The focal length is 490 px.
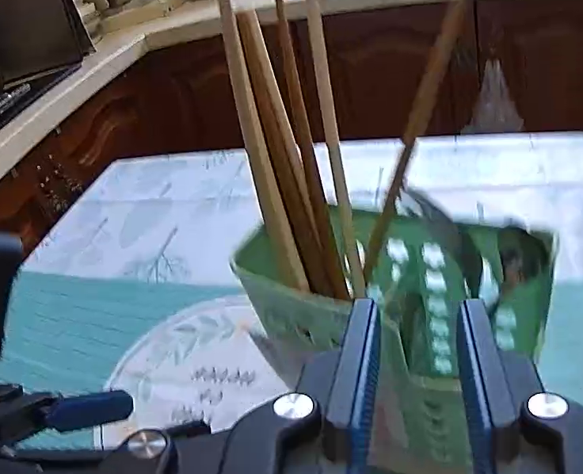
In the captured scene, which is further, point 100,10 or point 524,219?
point 100,10

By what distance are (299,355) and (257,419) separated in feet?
0.42

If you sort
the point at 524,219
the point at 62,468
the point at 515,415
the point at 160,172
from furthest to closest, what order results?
the point at 160,172 > the point at 524,219 > the point at 62,468 > the point at 515,415

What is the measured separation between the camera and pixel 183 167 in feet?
2.06

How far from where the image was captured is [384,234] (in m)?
0.22

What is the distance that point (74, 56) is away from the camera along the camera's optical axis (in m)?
0.94

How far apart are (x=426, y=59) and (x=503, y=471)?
0.94 meters

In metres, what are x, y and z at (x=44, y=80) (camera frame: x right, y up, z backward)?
(-0.532, 0.297, -0.882)

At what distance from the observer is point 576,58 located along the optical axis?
0.80m

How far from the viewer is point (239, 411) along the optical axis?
31.7 cm

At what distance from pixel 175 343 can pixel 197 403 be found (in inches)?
2.63

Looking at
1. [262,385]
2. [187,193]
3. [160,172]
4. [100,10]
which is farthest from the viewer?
[100,10]

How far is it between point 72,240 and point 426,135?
736 mm

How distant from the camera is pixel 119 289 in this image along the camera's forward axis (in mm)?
458

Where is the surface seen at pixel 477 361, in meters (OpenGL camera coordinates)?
(0.037, -0.026, -0.092)

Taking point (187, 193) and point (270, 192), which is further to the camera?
point (187, 193)

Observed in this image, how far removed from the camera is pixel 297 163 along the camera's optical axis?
21.8 centimetres

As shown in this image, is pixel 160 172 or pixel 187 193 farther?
pixel 160 172

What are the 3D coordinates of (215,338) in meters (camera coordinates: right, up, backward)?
(-0.062, -0.080, -0.377)

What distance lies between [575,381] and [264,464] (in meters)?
0.26

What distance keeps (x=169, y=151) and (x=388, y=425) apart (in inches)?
39.32

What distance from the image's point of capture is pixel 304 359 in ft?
0.69

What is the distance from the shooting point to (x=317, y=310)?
0.599 feet
